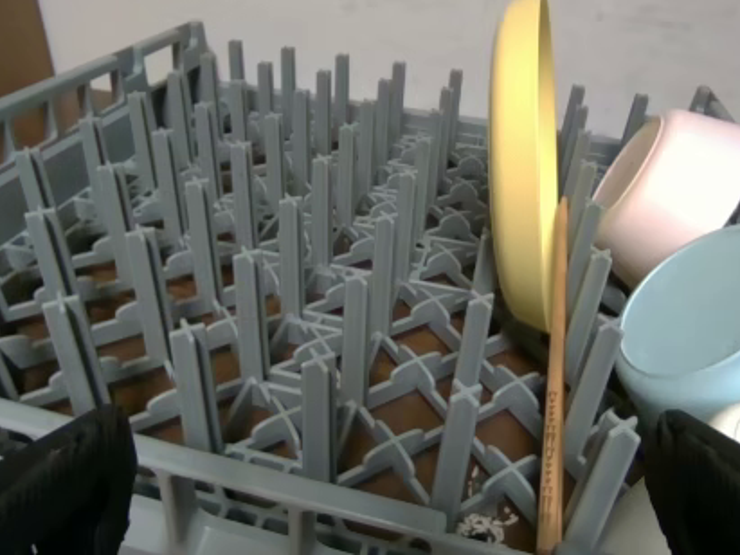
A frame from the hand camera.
The chopstick located at (551, 393): still ahead of the fingertips after they advance 4 inches in the direction they face? Write 1 for yes and 0 for no.
1

which way to nudge the arm for the chopstick located at (551, 393), left or right
Tell me briefly.
Right, no doubt.

